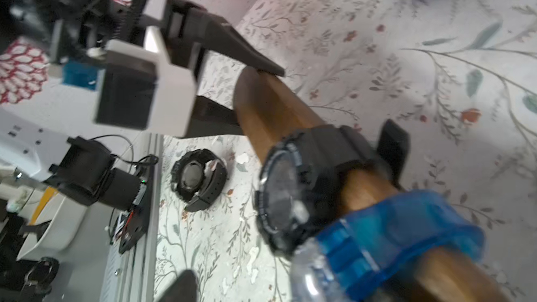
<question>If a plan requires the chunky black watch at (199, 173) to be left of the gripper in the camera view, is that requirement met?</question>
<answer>yes</answer>
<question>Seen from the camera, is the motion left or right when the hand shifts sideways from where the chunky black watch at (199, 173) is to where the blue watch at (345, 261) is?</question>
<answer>right</answer>
